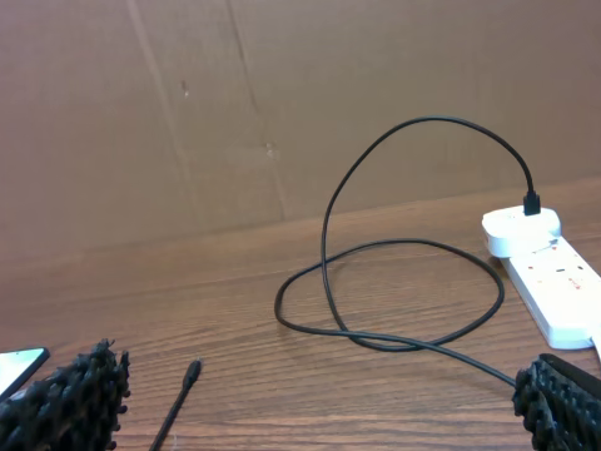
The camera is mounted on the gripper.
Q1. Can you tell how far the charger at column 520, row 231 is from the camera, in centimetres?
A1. 37.1 centimetres

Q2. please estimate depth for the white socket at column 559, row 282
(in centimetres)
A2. 33.4 centimetres

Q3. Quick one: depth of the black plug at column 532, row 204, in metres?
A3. 0.375 metres

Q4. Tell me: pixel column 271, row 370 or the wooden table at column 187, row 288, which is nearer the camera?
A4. pixel column 271, row 370

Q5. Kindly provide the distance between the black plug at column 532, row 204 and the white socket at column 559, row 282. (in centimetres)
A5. 8.1 centimetres

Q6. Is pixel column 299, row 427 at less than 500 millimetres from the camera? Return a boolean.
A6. true

